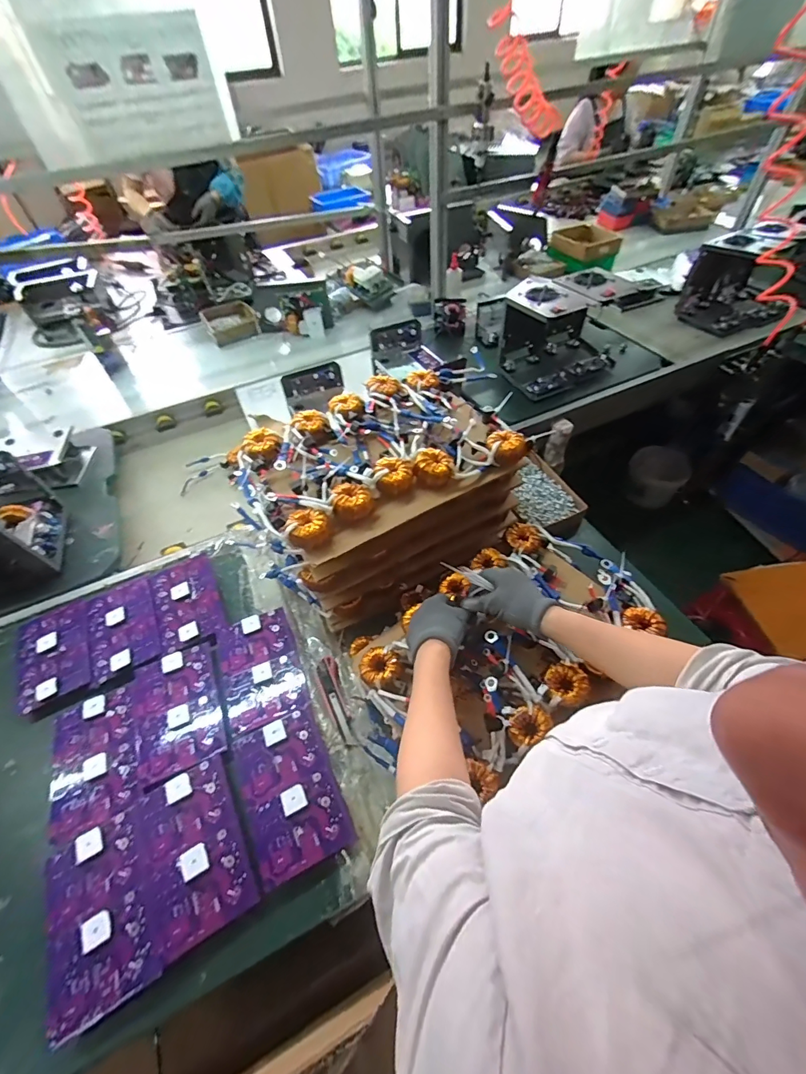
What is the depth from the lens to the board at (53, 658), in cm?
78.1
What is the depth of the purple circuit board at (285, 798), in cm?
61.4
